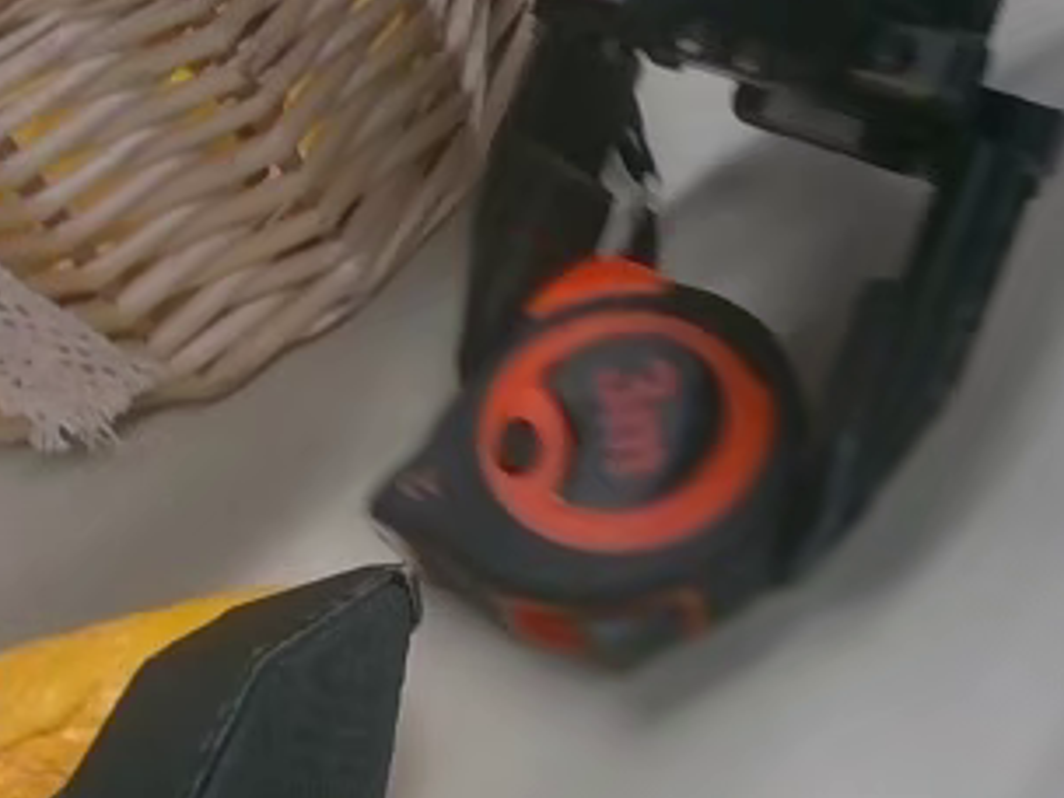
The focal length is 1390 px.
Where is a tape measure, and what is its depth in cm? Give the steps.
Position in the image: (603, 484)
Opposite edges: (509, 624), (752, 316)
Apparent span = √((752 − 509)² + (624 − 316)²) = 392 px
Physical span ≈ 6.2 cm
Depth = focal length × physical span ÷ apparent span = 1390 × 6.2 ÷ 392 = 22.0 cm
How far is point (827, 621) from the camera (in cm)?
22.1
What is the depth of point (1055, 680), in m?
0.21
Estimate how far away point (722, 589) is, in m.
0.21
